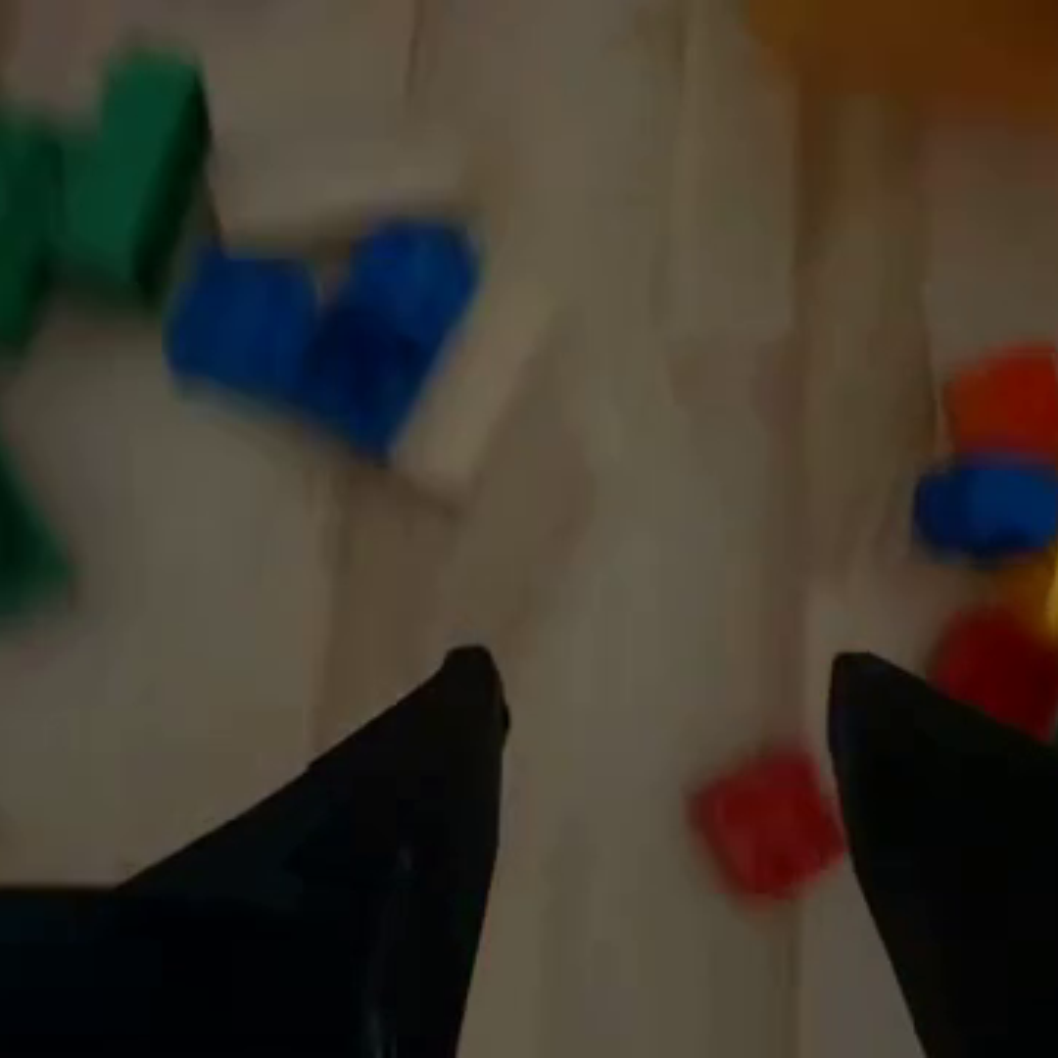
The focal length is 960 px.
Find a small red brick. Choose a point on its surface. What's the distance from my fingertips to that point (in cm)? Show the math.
Where the fingertips would meet: pixel (679, 704), depth ≈ 11.0 cm
Small red brick: pixel (765, 818), depth ≈ 25.2 cm
Ahead = object depth - fingertip depth = 25.2 - 11.0 = 14.2 cm
Right of the fingertips ≈ 3.6 cm
Down from the fingertips ≈ 5.5 cm
Distance = √(ahead² + right² + down²) = √(14.2² + 3.6² + 5.5²) = 15.6 cm
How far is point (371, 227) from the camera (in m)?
0.268
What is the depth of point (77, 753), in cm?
23.5
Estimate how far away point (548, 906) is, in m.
0.252
